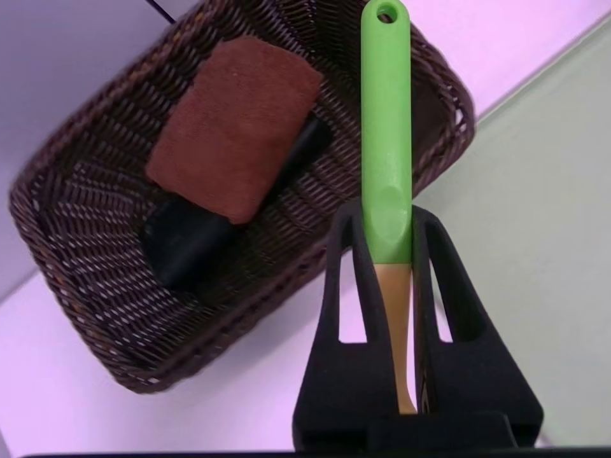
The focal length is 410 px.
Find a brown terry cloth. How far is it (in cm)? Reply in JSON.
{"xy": [233, 124], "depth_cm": 27.2}
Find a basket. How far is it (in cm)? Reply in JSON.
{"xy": [154, 331], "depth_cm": 30.8}
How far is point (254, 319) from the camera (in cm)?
26.3
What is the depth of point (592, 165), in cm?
31.7
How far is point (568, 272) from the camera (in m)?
0.312
